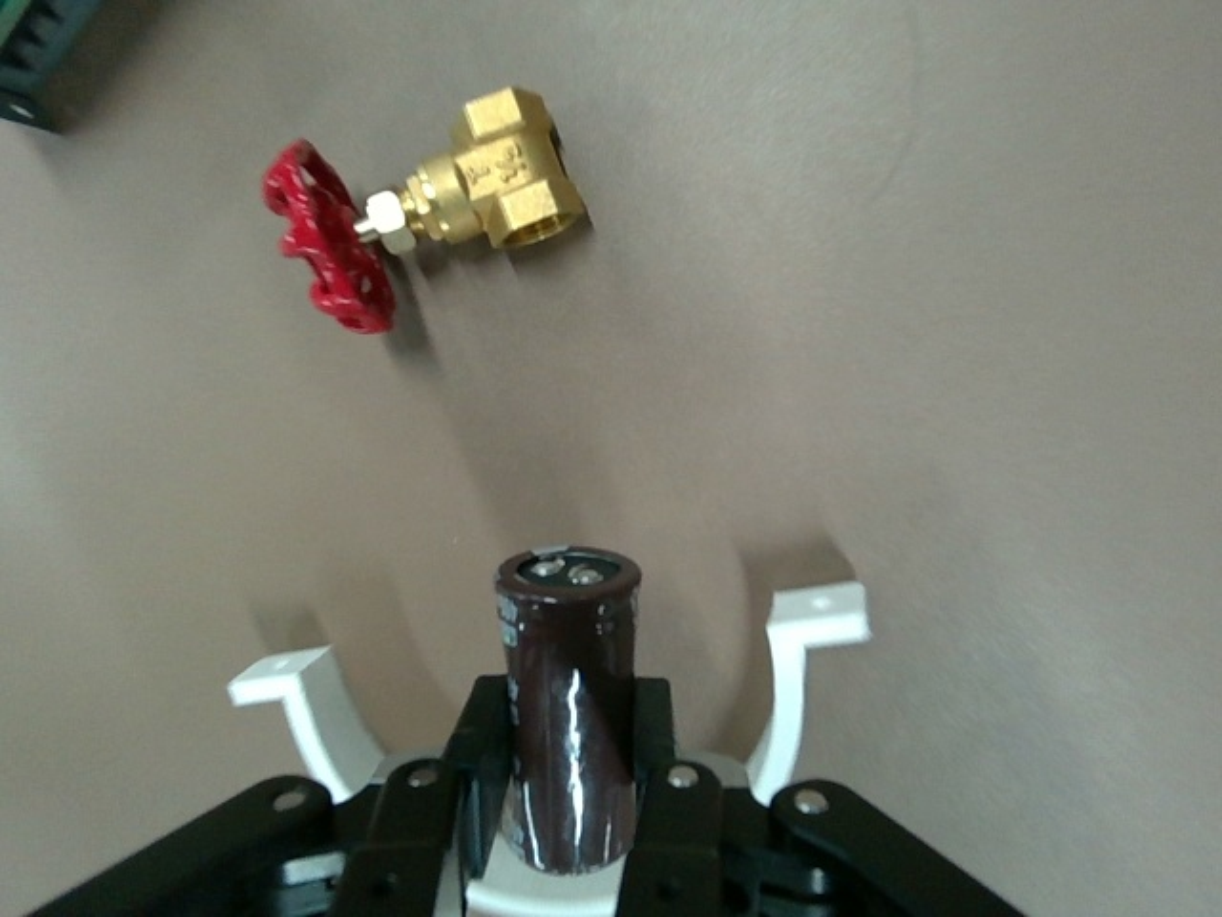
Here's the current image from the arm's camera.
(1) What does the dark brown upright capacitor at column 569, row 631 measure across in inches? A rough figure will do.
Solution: 1
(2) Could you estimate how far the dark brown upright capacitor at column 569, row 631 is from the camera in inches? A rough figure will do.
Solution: 5
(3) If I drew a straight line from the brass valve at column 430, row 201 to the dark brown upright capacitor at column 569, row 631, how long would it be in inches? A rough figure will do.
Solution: 5
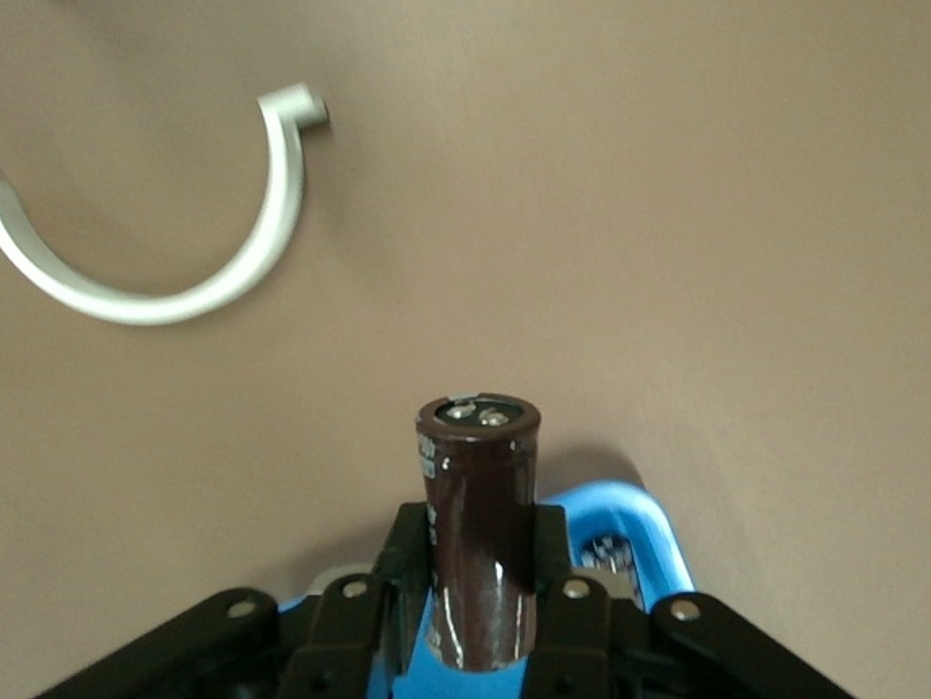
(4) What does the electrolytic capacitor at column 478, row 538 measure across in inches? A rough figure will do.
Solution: 1
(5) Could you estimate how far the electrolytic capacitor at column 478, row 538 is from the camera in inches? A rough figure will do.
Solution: 6
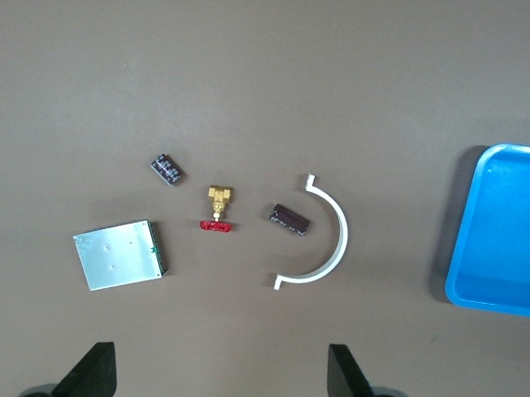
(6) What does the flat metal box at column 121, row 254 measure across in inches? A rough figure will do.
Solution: 5
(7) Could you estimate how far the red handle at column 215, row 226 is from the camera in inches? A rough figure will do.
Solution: 23
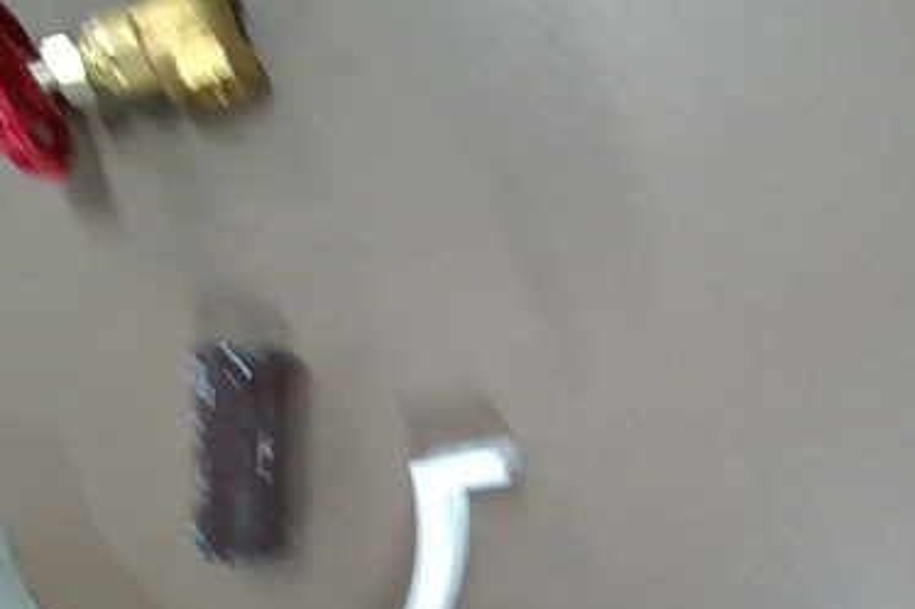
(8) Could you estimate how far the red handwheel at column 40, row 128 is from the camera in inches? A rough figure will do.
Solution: 10
